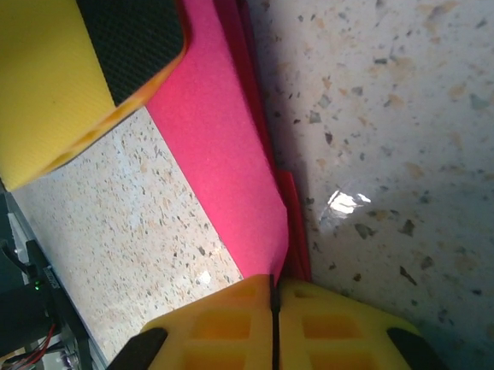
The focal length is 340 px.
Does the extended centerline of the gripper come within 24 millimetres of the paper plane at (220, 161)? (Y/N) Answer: N
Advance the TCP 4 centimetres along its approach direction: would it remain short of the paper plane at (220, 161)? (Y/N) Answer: N
